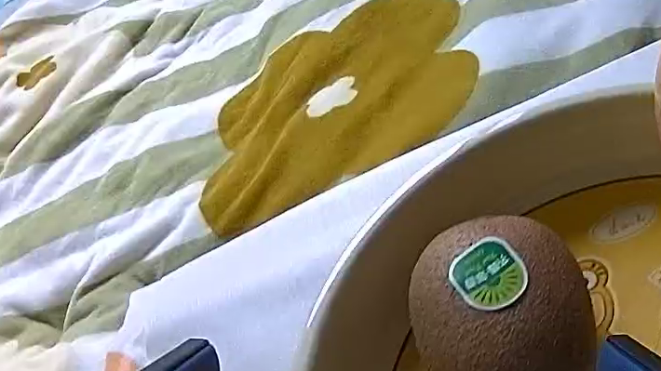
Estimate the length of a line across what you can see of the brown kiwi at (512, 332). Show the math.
Actual size: about 4.8 cm
Edge pixels: (419, 359), (593, 310)
Size in pixels = sqrt((593 - 419)^2 + (359 - 310)^2) = 181 px
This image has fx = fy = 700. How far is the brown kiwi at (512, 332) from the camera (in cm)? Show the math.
Distance from the camera = focal length * actual size / size in pixels = 700 * 4.8 / 181 = 18.6 cm
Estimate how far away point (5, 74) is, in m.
0.830
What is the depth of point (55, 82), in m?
0.796
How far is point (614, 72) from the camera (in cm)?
28.9
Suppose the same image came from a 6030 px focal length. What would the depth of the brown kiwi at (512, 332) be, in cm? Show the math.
Distance from the camera = focal length * actual size / size in pixels = 6030 * 4.8 / 181 = 159.9 cm
